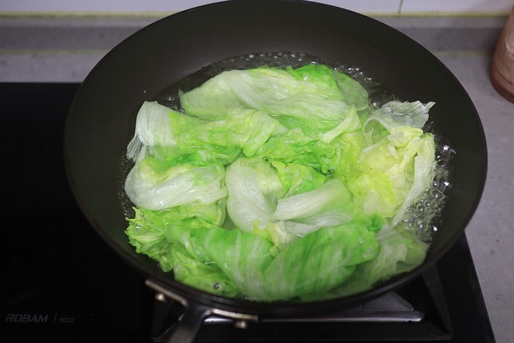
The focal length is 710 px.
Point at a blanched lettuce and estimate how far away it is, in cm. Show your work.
Pixel: (279, 185)
Opposite edges: (127, 188), (431, 181)
Apparent span = sqrt((431 - 127)^2 + (188 - 181)^2) = 304 px
Real span: about 23.0 cm
Depth = focal length * real span / apparent span = 710 * 23.0 / 304 = 53.7 cm
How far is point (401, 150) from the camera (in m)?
0.543
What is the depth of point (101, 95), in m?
0.561
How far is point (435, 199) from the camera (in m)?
0.538
